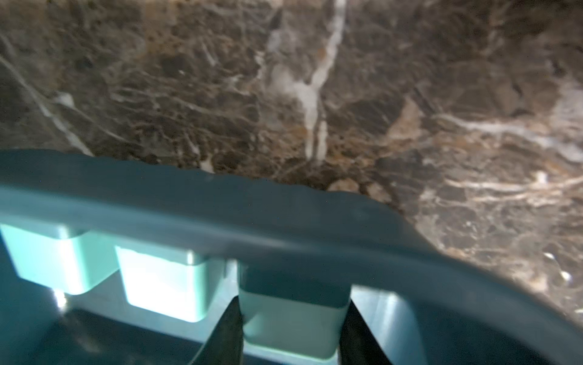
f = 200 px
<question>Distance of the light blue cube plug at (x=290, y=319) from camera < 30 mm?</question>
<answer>No</answer>
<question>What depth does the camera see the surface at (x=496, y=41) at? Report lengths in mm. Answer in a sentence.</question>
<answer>That's 68 mm.</answer>
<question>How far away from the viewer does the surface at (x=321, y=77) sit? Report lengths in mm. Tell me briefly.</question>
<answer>Close to 81 mm.</answer>
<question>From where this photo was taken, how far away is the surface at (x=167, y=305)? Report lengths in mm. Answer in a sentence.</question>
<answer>It's about 90 mm away.</answer>
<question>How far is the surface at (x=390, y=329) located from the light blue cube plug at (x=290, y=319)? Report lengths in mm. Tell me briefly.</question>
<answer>About 69 mm, straight-line.</answer>
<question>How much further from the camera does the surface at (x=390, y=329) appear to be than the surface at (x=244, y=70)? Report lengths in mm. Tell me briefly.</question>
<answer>Something like 24 mm.</answer>
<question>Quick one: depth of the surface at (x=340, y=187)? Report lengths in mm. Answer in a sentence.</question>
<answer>I'd say 92 mm.</answer>
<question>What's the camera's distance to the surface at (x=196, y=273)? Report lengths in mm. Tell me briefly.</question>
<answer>84 mm, roughly.</answer>
